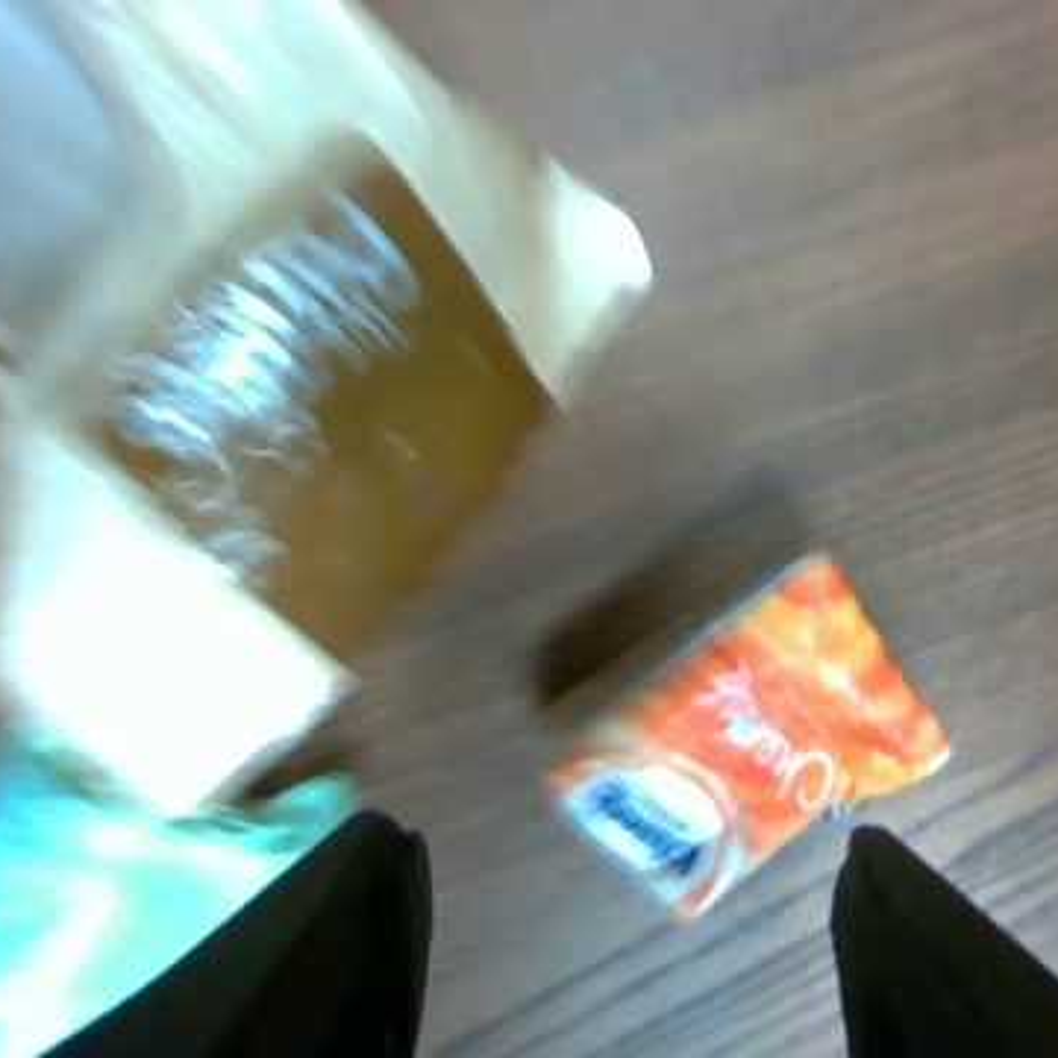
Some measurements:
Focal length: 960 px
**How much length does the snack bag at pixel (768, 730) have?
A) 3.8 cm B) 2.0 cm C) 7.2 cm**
C

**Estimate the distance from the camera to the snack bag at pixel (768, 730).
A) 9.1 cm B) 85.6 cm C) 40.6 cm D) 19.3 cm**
D

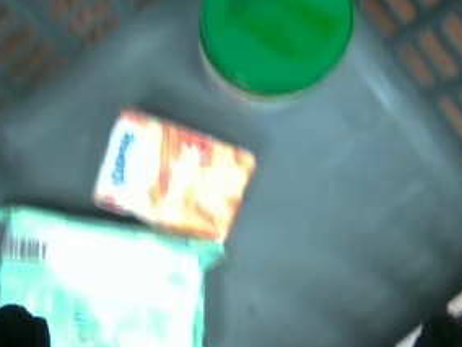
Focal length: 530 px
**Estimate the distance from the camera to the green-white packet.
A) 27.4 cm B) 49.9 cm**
A

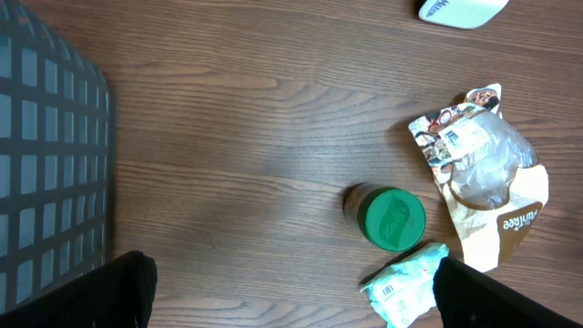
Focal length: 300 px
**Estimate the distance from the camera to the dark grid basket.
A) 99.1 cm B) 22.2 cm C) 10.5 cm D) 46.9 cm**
B

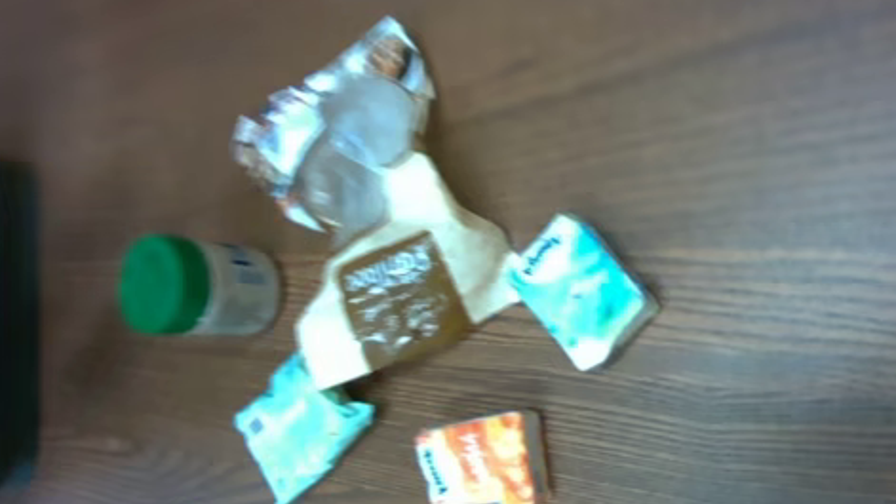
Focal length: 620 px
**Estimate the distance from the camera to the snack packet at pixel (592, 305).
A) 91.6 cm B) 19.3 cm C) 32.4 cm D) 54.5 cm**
C

